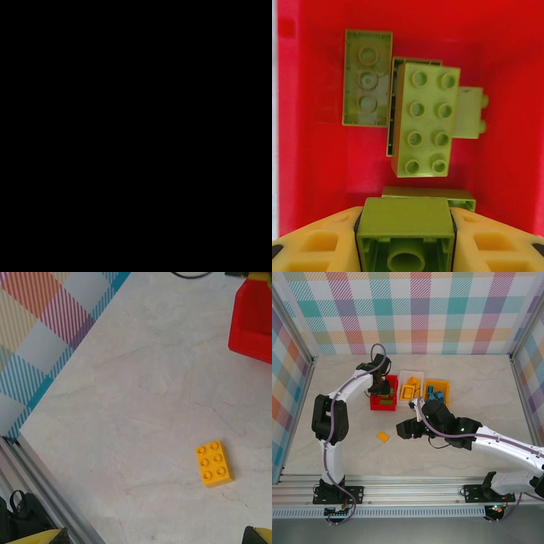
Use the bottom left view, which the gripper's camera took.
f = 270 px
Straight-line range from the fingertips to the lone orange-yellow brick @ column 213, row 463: 9 inches.
